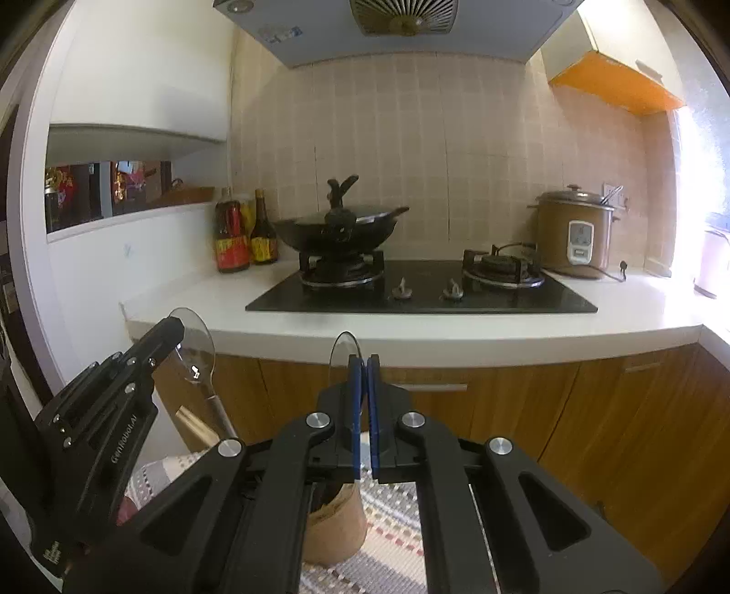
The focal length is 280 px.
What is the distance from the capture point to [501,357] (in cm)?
39.3

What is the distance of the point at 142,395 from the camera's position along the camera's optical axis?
98mm

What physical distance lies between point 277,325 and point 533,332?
0.432 m

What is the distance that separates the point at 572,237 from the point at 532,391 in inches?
18.58

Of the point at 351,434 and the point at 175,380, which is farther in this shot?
the point at 175,380

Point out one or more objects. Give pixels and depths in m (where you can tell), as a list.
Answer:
- brown utensil holder (340, 526): 0.157 m
- wok (340, 229)
- rice cooker (575, 240): 0.605 m
- patterned cloth (393, 530): 0.219 m
- white counter (456, 329): 0.425 m
- black gas hob (424, 293): 0.573 m

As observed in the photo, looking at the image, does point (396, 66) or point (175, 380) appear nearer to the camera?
point (175, 380)

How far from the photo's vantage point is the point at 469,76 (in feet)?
2.323

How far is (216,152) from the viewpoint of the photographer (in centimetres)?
90.7

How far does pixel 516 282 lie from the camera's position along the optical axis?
22.84 inches

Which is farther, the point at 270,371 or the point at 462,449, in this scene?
the point at 270,371

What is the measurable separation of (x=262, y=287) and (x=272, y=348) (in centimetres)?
29.6

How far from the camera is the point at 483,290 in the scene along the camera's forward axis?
56.7cm

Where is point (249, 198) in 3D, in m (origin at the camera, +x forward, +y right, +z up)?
(0.928, -0.415, 0.362)

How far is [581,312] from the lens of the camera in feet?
1.404

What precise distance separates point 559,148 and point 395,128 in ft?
2.010

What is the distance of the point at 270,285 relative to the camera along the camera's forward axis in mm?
709

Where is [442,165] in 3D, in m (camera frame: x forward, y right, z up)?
(0.842, 0.267, 0.442)
